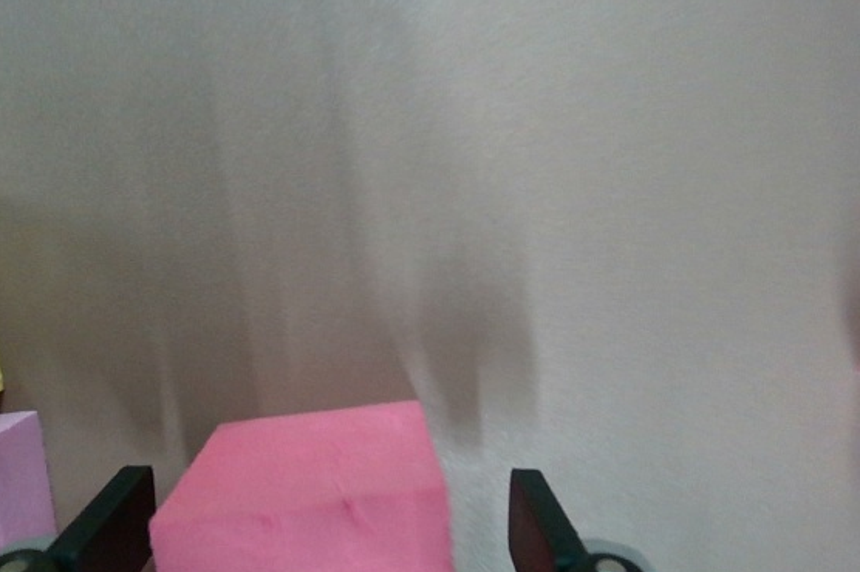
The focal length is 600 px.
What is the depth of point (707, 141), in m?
0.171
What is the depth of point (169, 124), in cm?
16.8
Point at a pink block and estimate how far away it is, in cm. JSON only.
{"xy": [311, 524], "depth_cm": 11.3}
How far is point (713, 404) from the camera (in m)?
0.176
